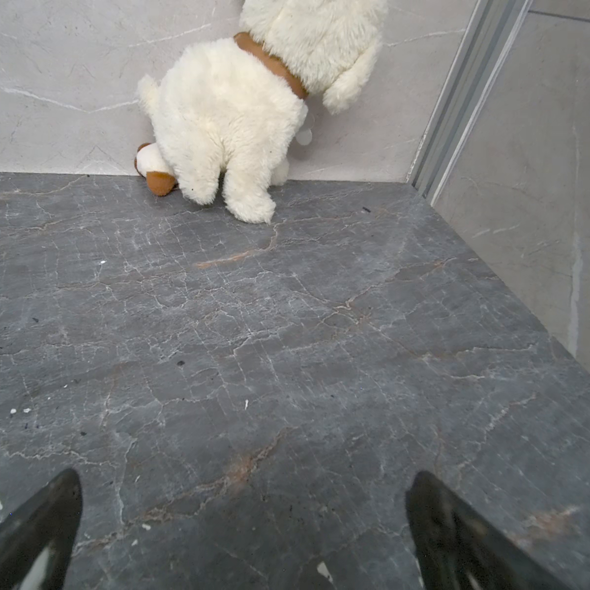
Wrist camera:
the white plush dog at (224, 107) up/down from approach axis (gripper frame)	10 cm up
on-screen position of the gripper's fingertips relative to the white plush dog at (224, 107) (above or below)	below
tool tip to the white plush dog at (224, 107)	28 cm
